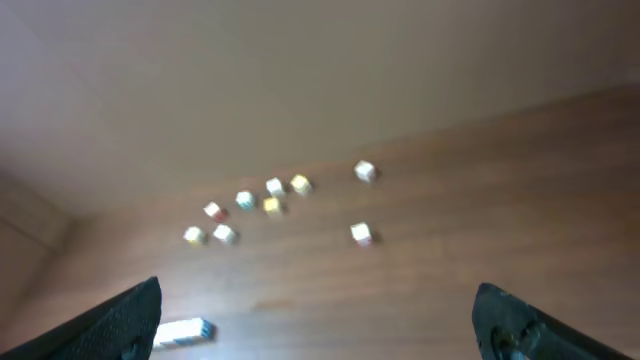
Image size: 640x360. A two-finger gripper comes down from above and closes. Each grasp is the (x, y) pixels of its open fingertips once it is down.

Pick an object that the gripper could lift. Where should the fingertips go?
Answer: [[351, 241], [375, 234]]

